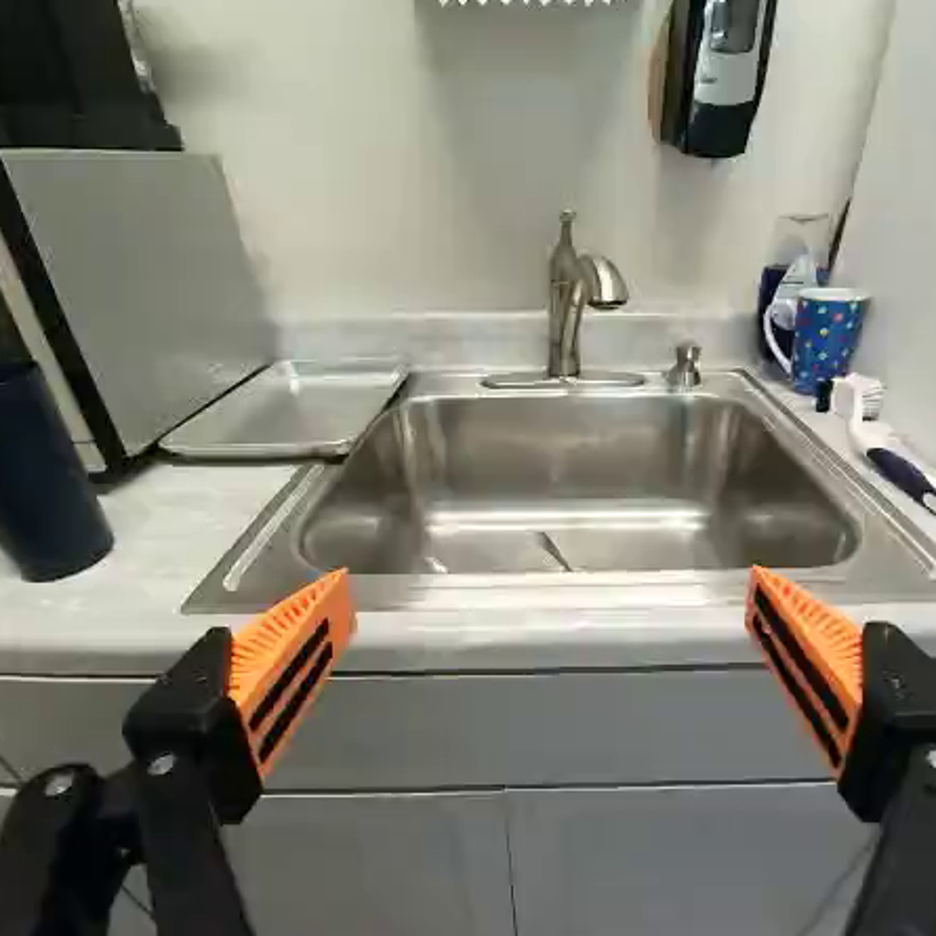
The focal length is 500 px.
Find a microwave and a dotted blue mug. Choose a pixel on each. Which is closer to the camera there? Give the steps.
Microwave: at (93, 263), depth ≈ 47.6 cm
Dotted blue mug: at (831, 312), depth ≈ 66.7 cm
Compare the depths: 47.6 < 66.7
Closer to the camera: microwave
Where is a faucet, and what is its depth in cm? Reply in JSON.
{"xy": [583, 280], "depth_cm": 58.9}
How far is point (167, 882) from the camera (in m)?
0.083
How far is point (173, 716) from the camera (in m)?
0.105
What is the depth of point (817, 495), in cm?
52.8
